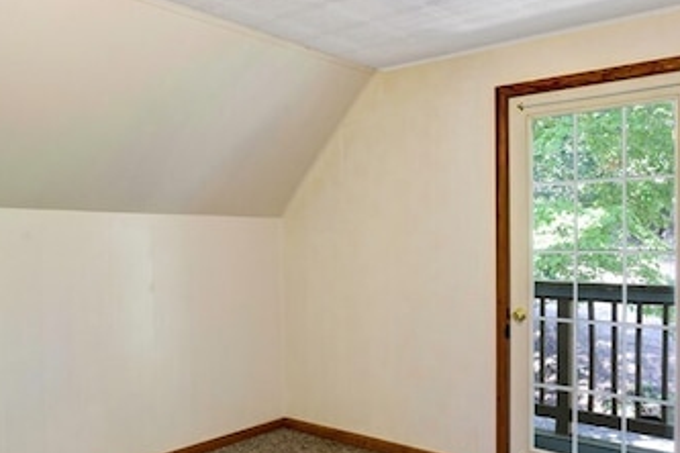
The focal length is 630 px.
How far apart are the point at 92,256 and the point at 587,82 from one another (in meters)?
2.72

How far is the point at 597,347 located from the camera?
3065 mm

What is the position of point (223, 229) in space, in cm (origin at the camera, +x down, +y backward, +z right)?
(3, -414, -75)

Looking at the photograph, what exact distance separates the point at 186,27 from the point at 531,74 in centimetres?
174

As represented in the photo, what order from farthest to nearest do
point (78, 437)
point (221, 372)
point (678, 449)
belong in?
point (221, 372)
point (78, 437)
point (678, 449)

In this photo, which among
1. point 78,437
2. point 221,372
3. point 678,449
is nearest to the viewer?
point 678,449

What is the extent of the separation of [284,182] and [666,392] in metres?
2.57

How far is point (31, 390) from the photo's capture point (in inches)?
125

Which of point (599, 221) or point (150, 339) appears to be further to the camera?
point (150, 339)

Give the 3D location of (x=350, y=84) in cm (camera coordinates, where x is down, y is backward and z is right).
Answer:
(-86, -391, 7)

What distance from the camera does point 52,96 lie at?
2804 millimetres

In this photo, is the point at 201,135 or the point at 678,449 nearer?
the point at 678,449

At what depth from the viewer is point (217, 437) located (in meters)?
4.02

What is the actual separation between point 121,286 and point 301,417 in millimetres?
1587

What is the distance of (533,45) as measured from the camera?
3314 mm

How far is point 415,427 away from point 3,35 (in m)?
2.89

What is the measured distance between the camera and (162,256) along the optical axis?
3.80 m

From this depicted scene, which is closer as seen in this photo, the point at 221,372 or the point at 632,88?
the point at 632,88

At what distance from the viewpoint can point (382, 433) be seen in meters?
3.89

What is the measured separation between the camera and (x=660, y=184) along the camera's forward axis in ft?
9.53

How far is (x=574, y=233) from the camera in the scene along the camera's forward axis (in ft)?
10.3

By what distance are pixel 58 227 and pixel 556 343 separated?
104 inches

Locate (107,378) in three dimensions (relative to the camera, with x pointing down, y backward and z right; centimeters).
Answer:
(84, -349, -128)
